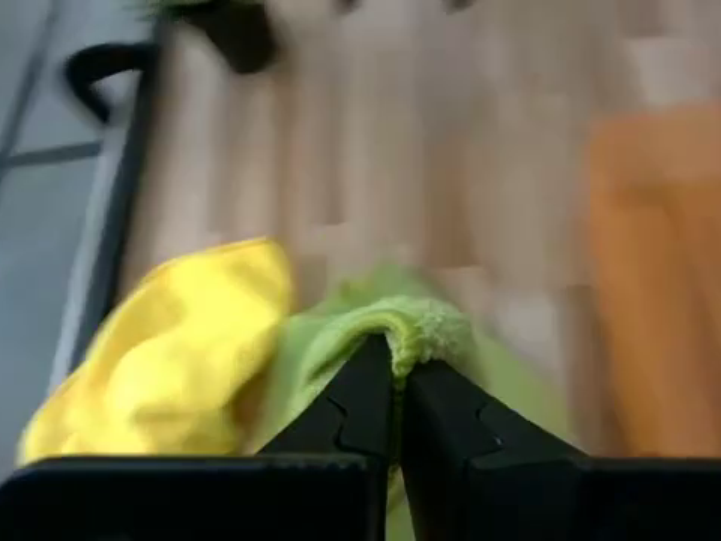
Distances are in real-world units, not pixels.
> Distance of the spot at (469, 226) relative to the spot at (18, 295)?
161.0 cm
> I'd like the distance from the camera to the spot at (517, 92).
37.6 cm
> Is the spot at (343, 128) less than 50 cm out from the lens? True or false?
True
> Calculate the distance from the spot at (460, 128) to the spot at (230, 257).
19.7 cm
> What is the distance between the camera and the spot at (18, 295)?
147.7 cm
